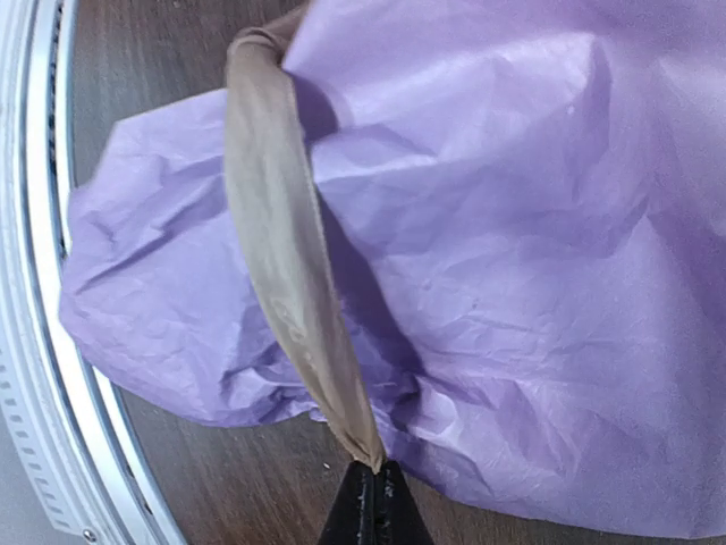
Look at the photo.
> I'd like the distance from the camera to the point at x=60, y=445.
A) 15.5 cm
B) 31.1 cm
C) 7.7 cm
A)
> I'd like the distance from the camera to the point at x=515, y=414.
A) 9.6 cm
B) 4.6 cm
A)
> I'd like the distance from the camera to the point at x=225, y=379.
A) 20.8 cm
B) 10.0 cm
B)
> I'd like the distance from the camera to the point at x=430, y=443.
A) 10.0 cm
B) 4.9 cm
A)
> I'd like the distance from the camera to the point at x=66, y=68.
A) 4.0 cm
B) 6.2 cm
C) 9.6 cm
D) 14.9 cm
D)
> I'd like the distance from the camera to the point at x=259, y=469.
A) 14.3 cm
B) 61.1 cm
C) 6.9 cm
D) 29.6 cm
A)
